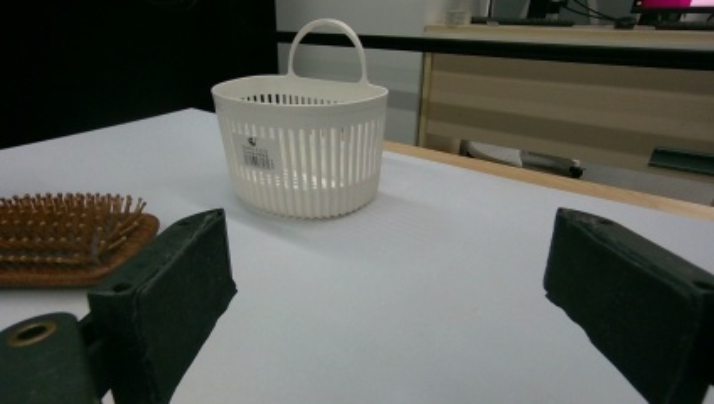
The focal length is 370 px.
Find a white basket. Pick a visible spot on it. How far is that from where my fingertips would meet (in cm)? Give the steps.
Where the fingertips would meet: pixel (384, 230), depth ≈ 11.2 cm
White basket: pixel (300, 155), depth ≈ 28.8 cm
Forward = object depth - fingertip depth = 28.8 - 11.2 = 17.6 cm
Right of the fingertips ≈ -5.2 cm
Down from the fingertips ≈ -4.6 cm
Total distance = sqrt(forward^2 + right^2 + down^2) = sqrt(17.6^2 + (-5.2)^2 + (-4.6)^2) = 18.9 cm
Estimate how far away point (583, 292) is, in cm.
8.5
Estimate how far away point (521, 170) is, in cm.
47.6
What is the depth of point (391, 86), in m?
1.526
